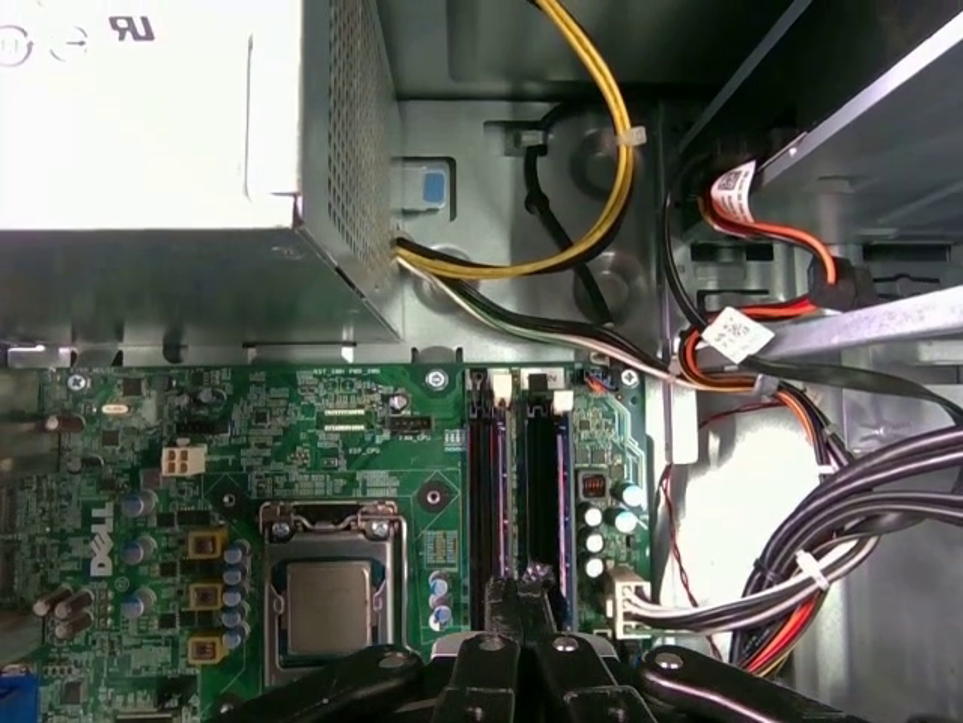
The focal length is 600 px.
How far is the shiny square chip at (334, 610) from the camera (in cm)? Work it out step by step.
True span ≈ 3.0 cm
Opposite edges: (285, 610), (370, 610)
Span in pixels = 370 - 285 = 85 px
Depth = focal length * true span / span in pixels = 600 * 3.0 / 85 = 21.2 cm
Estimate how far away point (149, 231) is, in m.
0.084
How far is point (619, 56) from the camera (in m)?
0.209
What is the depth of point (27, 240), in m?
0.087
